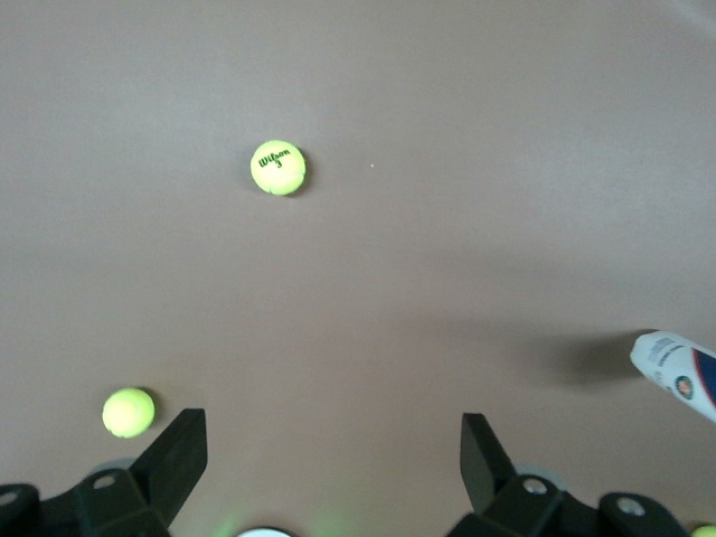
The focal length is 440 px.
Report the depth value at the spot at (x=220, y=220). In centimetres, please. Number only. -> 60.9
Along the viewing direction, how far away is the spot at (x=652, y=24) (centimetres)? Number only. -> 55.4
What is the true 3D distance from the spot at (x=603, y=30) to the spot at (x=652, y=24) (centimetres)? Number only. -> 6.2
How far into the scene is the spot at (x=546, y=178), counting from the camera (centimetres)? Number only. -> 59.3
